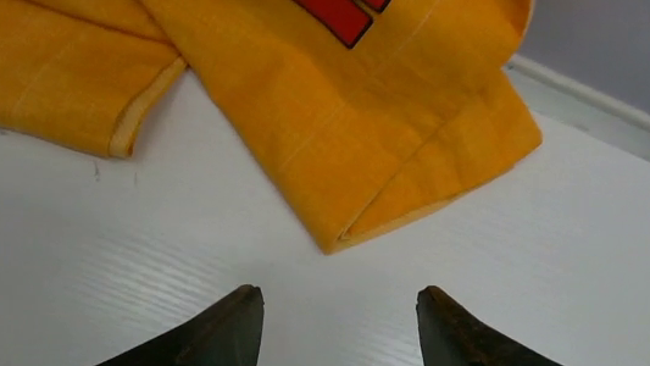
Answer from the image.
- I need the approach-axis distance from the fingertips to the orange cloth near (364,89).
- 5.4 in.
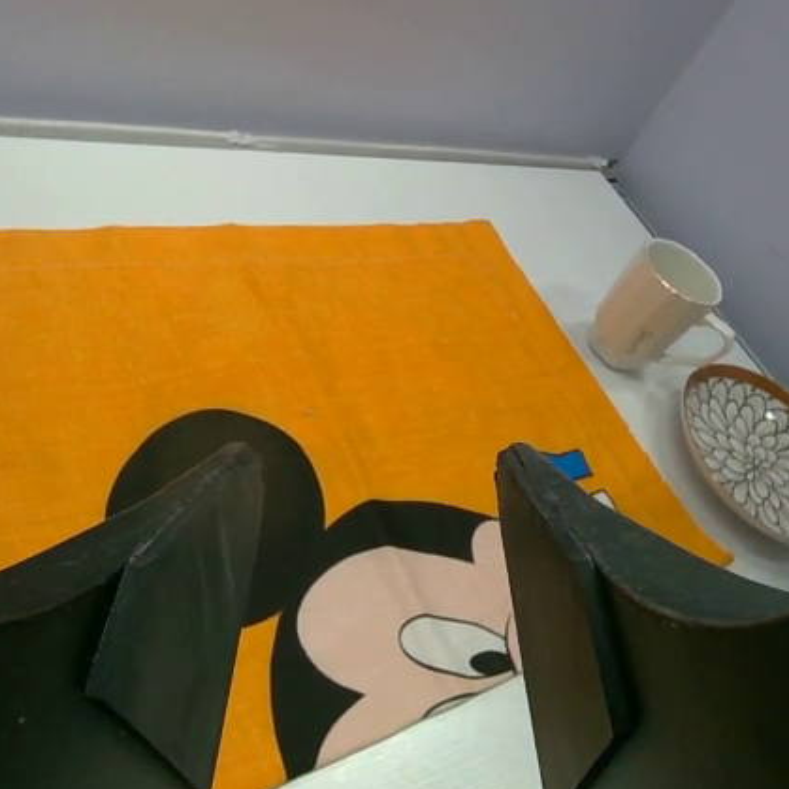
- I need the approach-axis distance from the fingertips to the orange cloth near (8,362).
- 8.6 in.
